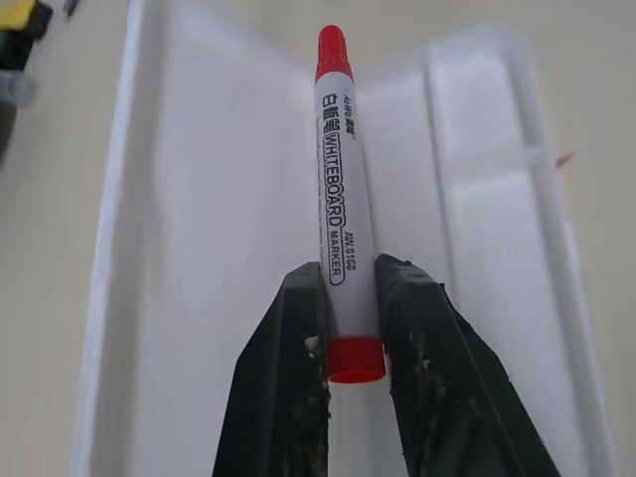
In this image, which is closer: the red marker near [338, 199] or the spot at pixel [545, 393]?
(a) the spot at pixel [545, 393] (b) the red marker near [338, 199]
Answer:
b
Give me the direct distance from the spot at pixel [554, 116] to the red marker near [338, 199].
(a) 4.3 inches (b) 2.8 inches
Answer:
a
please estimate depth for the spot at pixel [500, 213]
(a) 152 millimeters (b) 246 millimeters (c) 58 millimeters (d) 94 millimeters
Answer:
a
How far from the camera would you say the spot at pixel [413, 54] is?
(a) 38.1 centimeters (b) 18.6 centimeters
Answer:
b
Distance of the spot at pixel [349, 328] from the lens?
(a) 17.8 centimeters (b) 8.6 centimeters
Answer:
b
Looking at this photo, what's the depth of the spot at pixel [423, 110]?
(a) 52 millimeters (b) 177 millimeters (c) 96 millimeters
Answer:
b
